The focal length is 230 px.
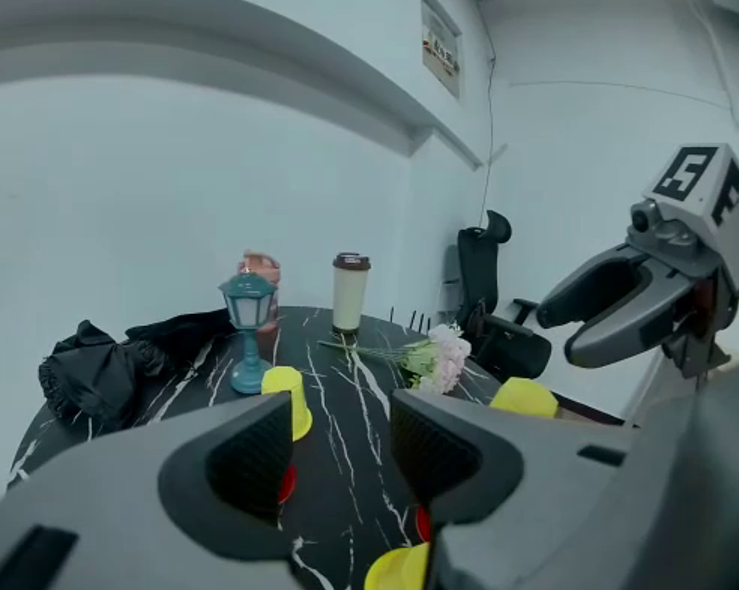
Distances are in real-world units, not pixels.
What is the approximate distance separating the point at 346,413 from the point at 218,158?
2.064 feet

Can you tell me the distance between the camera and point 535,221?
4.156 feet

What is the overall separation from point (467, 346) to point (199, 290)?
2.165ft

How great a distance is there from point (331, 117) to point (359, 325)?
0.683m

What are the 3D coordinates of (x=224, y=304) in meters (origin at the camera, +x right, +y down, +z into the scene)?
(-0.404, 0.029, 0.558)

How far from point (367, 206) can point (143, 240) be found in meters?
0.760

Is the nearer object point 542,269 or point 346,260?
point 346,260

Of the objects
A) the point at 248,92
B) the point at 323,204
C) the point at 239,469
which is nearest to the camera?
the point at 239,469

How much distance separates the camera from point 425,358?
0.384m

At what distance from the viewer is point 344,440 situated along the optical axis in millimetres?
267

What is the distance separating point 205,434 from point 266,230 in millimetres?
633

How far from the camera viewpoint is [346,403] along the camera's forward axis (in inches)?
13.07

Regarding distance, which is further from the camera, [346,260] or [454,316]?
[454,316]

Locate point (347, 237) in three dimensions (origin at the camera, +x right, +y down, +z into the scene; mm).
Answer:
(-81, -218, 842)

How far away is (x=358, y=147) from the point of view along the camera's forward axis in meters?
0.750

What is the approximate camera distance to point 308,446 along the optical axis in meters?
0.247

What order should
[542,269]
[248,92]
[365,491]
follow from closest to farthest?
[365,491]
[248,92]
[542,269]

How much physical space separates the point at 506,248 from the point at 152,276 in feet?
5.854

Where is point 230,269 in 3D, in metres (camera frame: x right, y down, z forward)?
(-0.379, -0.068, 0.547)

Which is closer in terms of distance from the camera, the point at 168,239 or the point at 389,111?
the point at 168,239

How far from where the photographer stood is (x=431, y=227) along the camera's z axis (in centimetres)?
112.1

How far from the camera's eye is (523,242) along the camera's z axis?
134.2 centimetres

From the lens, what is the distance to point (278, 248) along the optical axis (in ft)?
2.105
